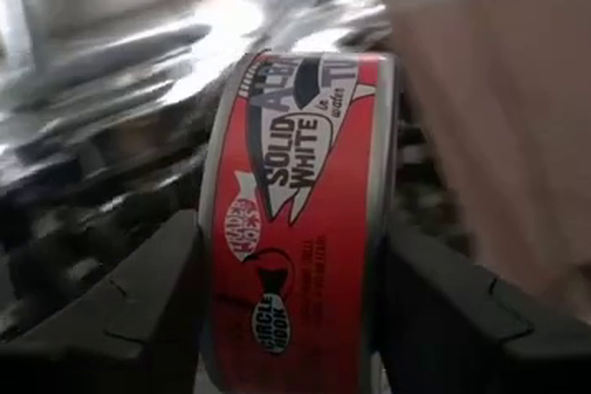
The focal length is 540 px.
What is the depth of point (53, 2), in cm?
383.7
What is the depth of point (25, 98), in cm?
445.5
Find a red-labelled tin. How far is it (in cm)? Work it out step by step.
Pixel: (300, 161)
Edge pixels: (200, 222), (380, 235)
Size in pixels = √((380 - 200)² + (235 - 222)²) = 180 px
Physical size ≈ 3.1 cm
Depth = focal length × physical size / size in pixels = 540 × 3.1 / 180 = 9.3 cm
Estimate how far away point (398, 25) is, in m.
1.740
